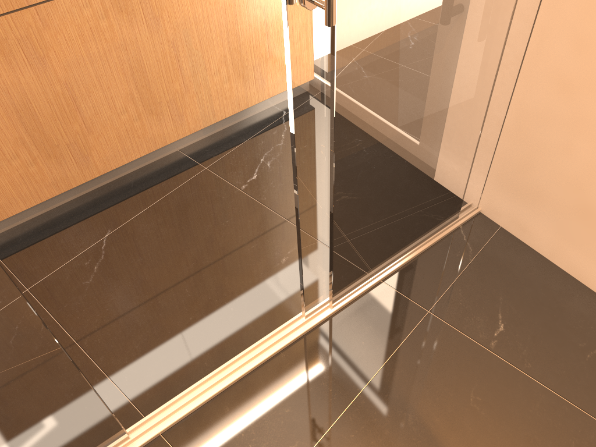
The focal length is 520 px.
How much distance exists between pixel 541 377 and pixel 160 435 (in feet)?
4.40

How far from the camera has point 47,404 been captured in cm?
137

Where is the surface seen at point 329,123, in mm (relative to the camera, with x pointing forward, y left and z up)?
(1409, -87, 274)

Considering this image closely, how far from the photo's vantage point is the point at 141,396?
1841 mm

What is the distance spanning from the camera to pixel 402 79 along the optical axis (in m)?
1.45

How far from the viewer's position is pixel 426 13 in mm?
1347

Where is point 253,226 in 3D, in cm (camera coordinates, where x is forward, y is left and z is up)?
(238, 20, -1)

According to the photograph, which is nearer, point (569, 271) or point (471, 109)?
point (471, 109)

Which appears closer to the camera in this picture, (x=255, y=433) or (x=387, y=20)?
(x=387, y=20)

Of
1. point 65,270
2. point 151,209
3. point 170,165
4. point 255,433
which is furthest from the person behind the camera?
point 170,165

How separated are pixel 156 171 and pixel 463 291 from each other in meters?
1.61

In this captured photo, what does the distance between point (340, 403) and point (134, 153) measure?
5.10 ft

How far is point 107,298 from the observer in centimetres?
214

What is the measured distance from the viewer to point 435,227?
7.21ft

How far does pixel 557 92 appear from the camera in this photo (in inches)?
69.9

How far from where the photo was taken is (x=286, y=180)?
257cm

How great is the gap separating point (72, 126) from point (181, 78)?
1.79 feet

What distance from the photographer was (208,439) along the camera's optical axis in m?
1.73

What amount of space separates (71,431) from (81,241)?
41.4 inches

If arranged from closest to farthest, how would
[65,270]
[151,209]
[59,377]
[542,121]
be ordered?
[59,377], [542,121], [65,270], [151,209]

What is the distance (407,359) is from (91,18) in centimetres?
180

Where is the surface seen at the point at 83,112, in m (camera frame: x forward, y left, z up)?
(2.26, 0.94, 0.49)

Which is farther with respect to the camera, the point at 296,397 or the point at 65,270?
the point at 65,270
